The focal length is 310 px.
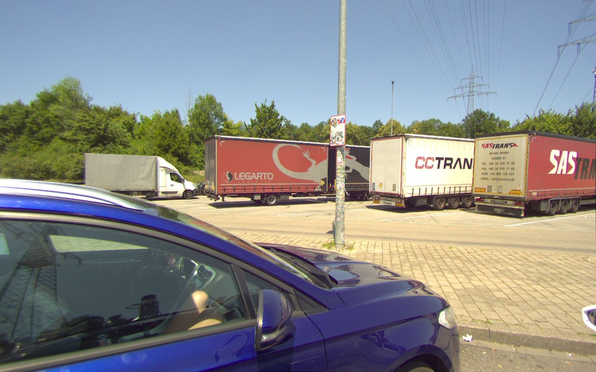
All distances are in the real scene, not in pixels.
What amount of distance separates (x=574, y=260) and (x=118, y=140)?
1692 inches

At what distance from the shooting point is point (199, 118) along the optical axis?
4016cm

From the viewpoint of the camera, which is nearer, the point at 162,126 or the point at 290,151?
the point at 290,151

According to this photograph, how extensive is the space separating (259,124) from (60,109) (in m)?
26.2

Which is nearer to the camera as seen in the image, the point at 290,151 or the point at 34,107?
the point at 290,151

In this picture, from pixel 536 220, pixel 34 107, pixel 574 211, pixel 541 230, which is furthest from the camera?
pixel 34 107

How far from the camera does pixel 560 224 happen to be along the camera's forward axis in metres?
12.3

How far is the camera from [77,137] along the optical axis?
119 feet

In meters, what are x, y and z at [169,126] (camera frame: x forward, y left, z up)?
(36.88, 15.81, 7.15)

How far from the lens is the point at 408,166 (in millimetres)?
16047

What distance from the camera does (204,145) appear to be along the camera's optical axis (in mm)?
18970

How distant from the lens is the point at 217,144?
17310 millimetres

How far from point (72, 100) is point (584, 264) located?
5171cm

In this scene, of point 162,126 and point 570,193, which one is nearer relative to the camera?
point 570,193

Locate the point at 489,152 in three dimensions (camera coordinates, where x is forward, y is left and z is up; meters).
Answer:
(15.60, -9.63, 1.78)

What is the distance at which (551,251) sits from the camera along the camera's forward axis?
629cm

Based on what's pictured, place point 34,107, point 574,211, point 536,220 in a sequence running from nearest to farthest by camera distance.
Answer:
point 536,220 < point 574,211 < point 34,107

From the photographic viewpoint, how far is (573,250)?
7130 mm

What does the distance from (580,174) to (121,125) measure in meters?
46.7

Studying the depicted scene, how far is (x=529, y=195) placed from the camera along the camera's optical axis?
48.3ft

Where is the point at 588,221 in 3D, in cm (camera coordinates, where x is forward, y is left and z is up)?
(1301, -1224, -138)

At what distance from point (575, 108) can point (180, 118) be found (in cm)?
5080

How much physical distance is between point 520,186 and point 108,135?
41.3 metres
